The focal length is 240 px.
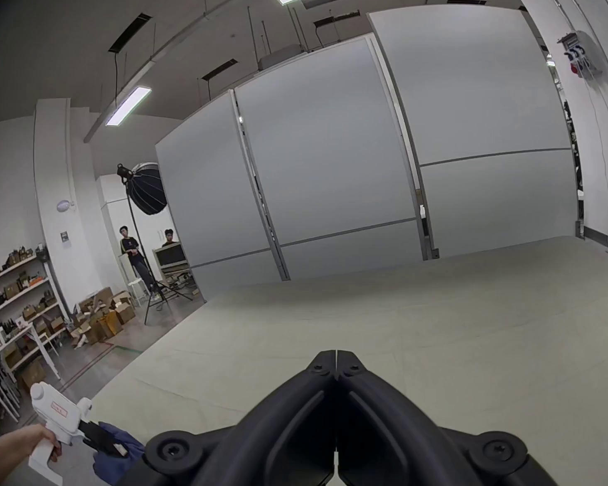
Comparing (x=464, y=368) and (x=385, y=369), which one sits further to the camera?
(x=385, y=369)

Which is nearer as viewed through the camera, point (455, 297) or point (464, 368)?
point (464, 368)

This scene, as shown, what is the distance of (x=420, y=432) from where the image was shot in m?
0.053

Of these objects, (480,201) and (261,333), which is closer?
(261,333)

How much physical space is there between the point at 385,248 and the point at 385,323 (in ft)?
2.817

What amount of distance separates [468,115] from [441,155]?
0.322 metres

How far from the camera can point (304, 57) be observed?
1.252 meters

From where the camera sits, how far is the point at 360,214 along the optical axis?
1.418 meters

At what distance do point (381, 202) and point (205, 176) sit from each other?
132.2cm

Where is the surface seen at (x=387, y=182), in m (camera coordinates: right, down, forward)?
(0.484, -0.367, 1.312)

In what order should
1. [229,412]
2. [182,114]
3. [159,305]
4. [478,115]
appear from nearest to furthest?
1. [229,412]
2. [478,115]
3. [159,305]
4. [182,114]

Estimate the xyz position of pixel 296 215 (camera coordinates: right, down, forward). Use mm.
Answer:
(-54, -184, 1570)

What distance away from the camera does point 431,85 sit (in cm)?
105.1

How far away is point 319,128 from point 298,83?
35.6cm

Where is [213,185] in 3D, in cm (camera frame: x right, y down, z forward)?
(-70.7, -44.5, 173.1)

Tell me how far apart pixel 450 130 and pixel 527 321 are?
1.140 metres

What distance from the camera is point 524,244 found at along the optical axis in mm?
759

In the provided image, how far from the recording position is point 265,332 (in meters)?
0.800

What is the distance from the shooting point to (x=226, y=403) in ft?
1.613

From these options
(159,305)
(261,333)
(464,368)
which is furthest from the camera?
(159,305)

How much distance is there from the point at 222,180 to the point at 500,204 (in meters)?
1.895

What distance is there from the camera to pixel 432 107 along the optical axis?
3.574 feet

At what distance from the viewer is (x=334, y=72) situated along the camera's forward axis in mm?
1227
